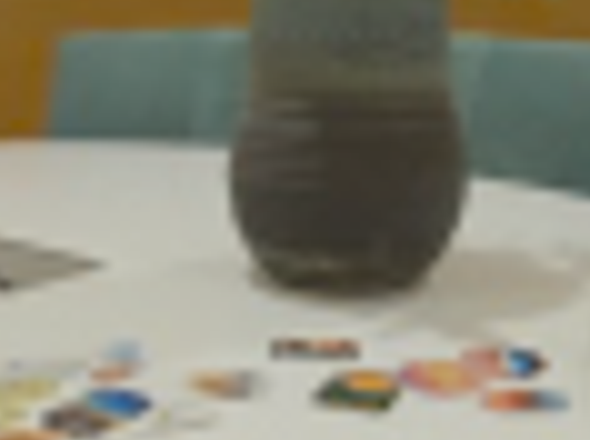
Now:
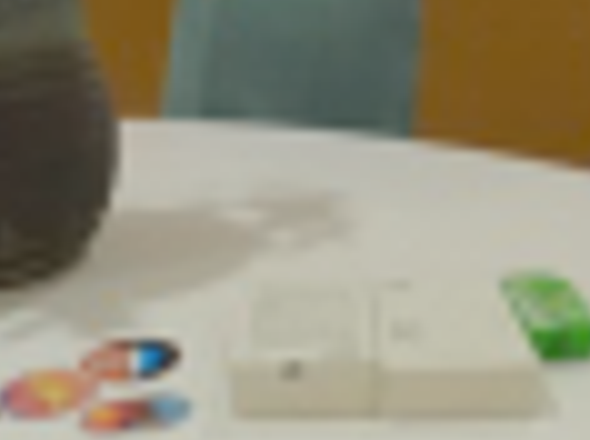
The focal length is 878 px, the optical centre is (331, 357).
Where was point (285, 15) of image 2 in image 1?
[546, 87]
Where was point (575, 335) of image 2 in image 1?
out of view
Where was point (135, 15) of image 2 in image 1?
hidden
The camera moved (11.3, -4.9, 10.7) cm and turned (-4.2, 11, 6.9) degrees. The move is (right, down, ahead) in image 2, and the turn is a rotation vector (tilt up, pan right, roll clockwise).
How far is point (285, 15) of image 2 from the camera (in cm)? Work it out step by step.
Same point in image 1: (546, 87)
Lens distortion: too large to triangulate
Depth by eye ≈ 141.0 cm
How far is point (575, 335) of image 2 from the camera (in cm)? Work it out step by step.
Same point in image 1: out of view, so can't triangulate
Depth by eye ≈ 46.9 cm
